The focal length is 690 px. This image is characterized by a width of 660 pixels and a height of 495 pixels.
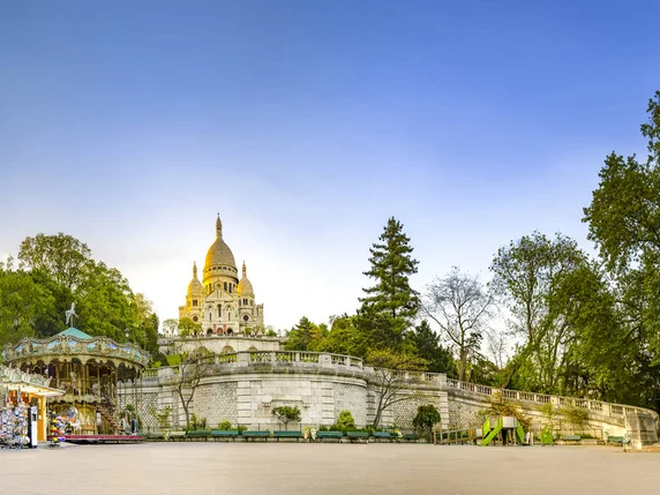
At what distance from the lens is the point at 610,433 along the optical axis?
43.4 m

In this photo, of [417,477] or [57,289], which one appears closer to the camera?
[417,477]

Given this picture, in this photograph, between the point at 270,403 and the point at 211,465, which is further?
the point at 270,403

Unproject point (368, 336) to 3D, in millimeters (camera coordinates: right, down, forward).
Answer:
(3515, 8078, 62853)

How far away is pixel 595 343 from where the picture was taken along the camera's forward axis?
113ft

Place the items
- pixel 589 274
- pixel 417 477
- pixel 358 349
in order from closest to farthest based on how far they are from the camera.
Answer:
pixel 417 477, pixel 589 274, pixel 358 349

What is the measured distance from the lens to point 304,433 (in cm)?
3895

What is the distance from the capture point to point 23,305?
58.4 meters

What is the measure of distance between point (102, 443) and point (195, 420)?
23.5ft

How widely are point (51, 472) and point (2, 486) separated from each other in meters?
3.44

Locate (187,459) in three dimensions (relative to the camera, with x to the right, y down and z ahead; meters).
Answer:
(-4.09, 6.09, 19.87)

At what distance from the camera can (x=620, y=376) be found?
36.0 meters

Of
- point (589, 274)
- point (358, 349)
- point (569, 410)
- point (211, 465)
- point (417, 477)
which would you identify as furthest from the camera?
point (358, 349)

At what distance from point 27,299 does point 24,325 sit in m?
2.21

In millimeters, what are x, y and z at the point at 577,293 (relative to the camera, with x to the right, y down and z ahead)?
(13049, 2435, 36382)

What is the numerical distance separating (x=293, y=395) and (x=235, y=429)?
13.8ft

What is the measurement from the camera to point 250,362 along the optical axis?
138 feet

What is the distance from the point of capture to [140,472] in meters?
14.8

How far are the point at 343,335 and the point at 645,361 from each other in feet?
117

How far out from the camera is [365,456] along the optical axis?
2296 cm

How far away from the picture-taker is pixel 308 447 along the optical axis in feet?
103

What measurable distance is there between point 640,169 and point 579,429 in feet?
63.1

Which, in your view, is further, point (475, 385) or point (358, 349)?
point (358, 349)
